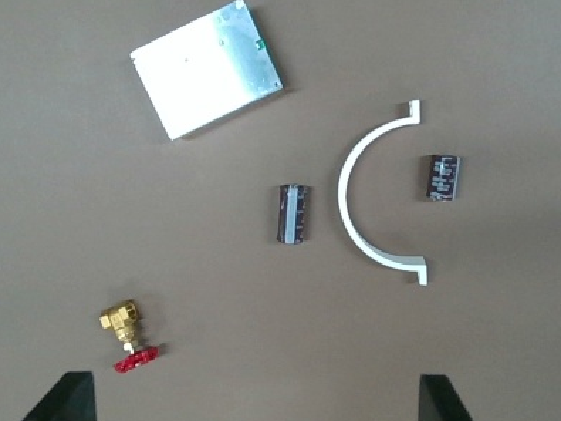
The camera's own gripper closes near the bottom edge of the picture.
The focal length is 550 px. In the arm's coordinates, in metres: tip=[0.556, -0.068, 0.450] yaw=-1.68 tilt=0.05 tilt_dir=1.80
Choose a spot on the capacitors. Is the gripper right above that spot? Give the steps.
Capacitors: at (293, 214)
Spot straight below the gripper: (300, 213)
Offset right in the picture: about -0.008 m
Offset up in the picture: about -0.001 m
Picture right, in the arm's axes = (cos(yaw), sin(yaw)) = (cos(-1.68), sin(-1.68)) = (-0.109, -0.994)
Picture up, in the arm's axes = (-sin(yaw), cos(yaw)) = (0.994, -0.109)
Move = offset right * picture right + offset up * picture up = -0.008 * (-0.109, -0.994) + (-0.001) * (0.994, -0.109) = (0.000, 0.008) m
Target = tip + move = (0.556, -0.068) + (0.000, 0.008) = (0.556, -0.060) m
Length of the move = sqrt(0.000^2 + 0.008^2) = 0.008 m
Lined up (within 0.02 m)? 0.008 < 0.02, so yes
